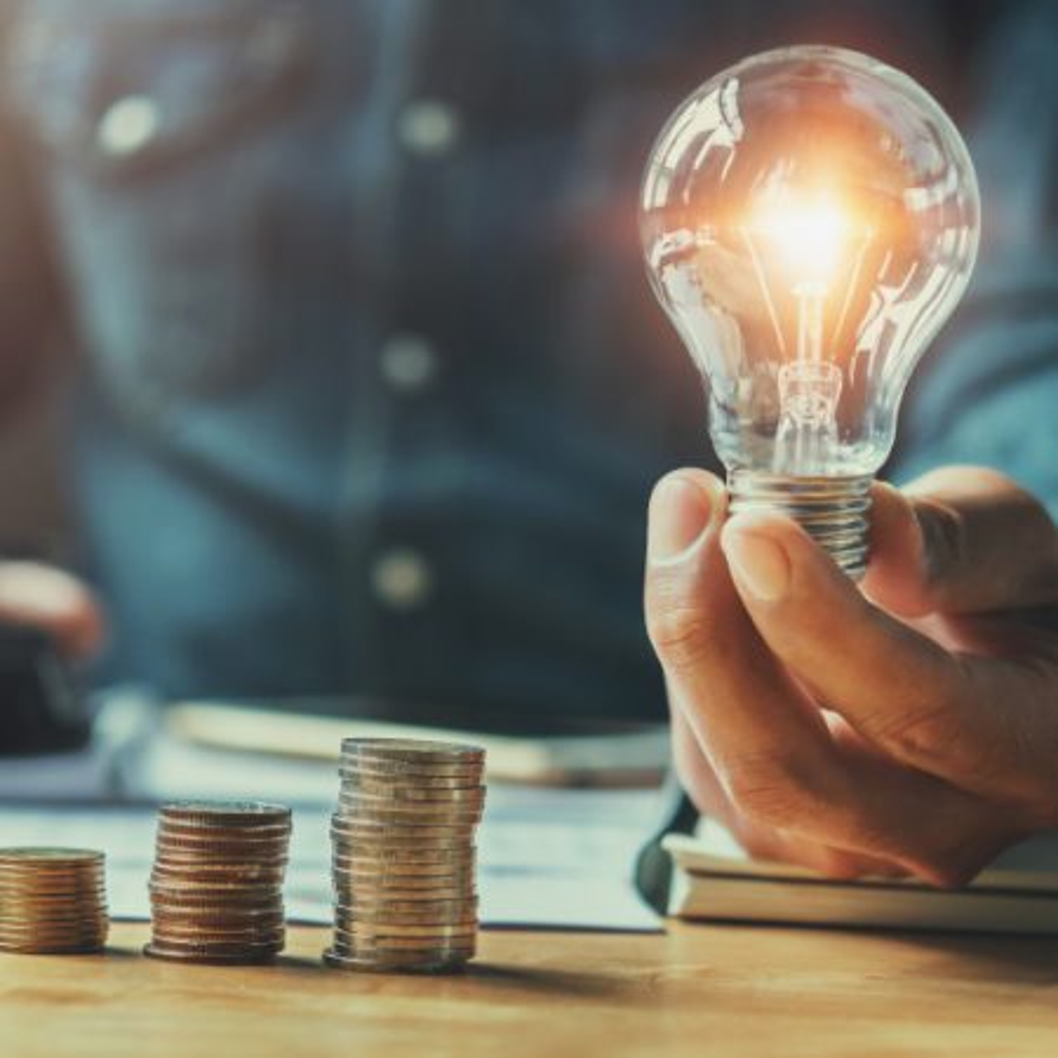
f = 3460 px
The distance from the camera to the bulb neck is 24 in.
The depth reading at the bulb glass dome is 25 in.
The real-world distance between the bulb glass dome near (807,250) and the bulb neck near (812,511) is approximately 2 in.
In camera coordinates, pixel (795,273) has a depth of 25 in.
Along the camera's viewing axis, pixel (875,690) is 24 in out.
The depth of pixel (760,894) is 27 in.
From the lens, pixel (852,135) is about 25 in away.
